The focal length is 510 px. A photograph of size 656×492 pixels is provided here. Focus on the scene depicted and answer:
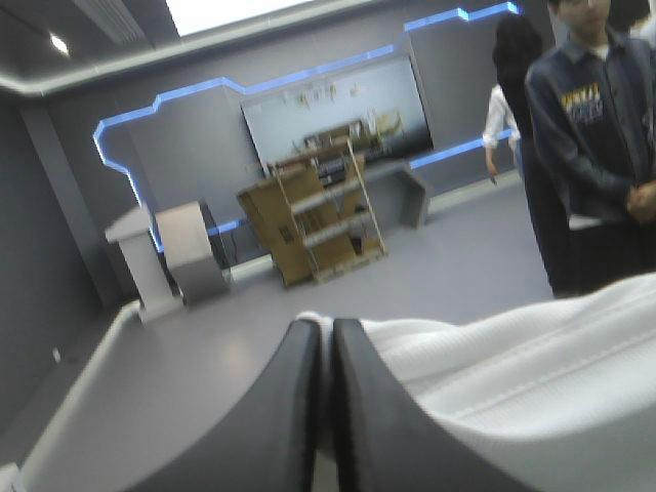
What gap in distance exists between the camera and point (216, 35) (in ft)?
15.379

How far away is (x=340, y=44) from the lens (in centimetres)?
494.4

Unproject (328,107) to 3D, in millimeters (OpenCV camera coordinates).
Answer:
(46, -1114, 4957)

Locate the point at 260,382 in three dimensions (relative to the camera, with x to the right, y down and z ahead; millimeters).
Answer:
(-11, 28, 87)

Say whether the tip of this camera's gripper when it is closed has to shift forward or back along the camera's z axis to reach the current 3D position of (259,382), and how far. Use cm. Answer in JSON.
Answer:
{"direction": "back", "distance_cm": 3.3}

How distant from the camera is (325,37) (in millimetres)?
4924

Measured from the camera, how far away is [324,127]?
4.967 metres

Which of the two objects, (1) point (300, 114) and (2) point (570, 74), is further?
(1) point (300, 114)

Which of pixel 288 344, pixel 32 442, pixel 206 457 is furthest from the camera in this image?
pixel 32 442

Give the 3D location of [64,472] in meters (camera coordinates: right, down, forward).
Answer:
(-1.230, 1.193, 2.426)

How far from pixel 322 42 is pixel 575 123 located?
147.55 inches

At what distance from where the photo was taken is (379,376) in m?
0.089

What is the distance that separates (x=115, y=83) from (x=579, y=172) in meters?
4.383

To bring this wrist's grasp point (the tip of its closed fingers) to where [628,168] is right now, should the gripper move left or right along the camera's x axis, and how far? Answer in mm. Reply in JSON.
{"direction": "right", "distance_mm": 938}

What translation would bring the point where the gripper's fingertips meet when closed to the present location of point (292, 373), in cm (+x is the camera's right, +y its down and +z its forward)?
(-0.7, -0.5, -3.1)

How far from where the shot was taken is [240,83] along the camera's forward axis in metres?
4.876

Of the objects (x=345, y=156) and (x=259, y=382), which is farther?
(x=345, y=156)

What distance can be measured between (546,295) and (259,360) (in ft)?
5.337

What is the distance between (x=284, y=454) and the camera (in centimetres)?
6.6

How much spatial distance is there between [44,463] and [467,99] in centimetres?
453.8

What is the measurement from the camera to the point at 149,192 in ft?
15.900

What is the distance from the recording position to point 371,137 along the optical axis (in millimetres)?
5020

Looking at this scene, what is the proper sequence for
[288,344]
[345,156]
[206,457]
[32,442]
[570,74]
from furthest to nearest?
[345,156] → [32,442] → [570,74] → [288,344] → [206,457]

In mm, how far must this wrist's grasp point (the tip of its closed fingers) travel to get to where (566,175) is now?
1710

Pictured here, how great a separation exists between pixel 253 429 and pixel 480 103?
5.445m

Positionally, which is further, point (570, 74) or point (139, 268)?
point (139, 268)

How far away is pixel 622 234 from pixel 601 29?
69.8cm
